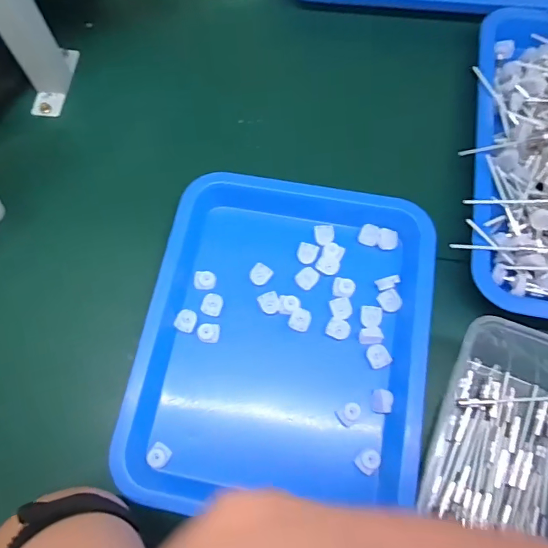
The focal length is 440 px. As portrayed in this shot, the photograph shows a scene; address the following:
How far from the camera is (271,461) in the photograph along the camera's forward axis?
0.351 m

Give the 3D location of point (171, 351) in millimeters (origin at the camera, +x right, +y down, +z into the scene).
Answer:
(-86, 66, 363)

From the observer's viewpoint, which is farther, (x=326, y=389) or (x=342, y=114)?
(x=342, y=114)

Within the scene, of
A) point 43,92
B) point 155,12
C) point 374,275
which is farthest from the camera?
point 155,12

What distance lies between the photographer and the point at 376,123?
477 millimetres

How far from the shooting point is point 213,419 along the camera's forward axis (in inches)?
14.03

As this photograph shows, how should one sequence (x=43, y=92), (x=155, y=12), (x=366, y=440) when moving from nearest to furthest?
(x=366, y=440)
(x=43, y=92)
(x=155, y=12)

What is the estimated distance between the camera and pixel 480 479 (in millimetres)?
330

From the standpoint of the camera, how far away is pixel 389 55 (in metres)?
0.499

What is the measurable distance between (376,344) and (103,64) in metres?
0.423

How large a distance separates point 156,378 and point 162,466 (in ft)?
0.223

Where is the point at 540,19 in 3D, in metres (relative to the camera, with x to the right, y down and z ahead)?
(0.258, -0.245, 0.460)

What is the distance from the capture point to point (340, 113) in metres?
0.491

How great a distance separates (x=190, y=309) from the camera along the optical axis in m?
0.378

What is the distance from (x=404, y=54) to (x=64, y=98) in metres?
0.368

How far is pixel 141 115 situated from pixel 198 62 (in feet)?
0.298

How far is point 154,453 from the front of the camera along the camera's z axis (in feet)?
1.089

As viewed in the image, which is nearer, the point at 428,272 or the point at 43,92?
the point at 428,272

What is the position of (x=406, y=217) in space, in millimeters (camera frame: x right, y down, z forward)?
(115, -48, 392)

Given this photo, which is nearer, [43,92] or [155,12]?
[43,92]

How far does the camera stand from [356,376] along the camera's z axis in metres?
0.364

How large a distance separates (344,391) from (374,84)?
327 millimetres

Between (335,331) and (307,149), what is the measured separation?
22.4cm
